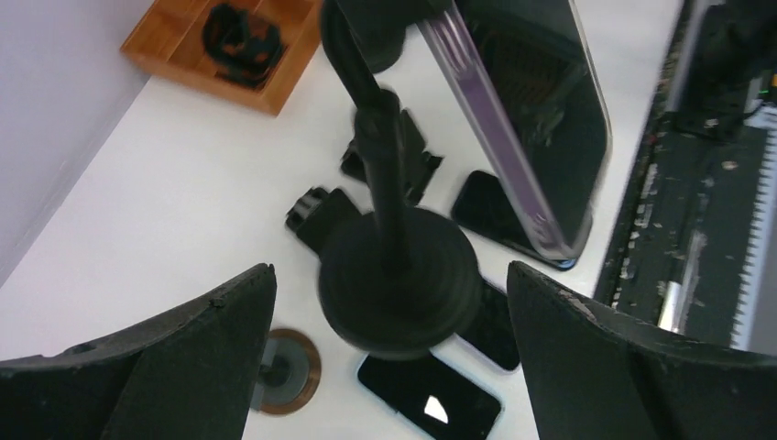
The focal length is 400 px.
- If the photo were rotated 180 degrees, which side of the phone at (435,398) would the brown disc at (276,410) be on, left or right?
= right
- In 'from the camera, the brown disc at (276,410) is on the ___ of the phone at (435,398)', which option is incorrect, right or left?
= right
